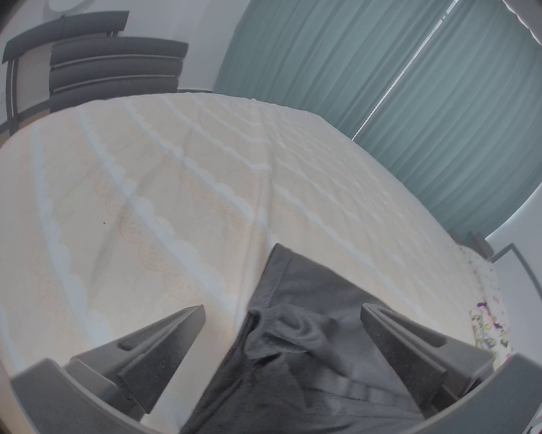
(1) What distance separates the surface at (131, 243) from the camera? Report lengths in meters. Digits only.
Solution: 0.103
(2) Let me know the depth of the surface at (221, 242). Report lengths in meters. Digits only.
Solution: 0.138
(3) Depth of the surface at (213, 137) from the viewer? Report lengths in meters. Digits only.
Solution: 0.254
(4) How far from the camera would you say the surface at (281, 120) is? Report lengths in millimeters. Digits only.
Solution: 492
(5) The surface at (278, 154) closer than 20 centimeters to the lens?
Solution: No
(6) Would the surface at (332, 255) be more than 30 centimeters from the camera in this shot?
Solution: No
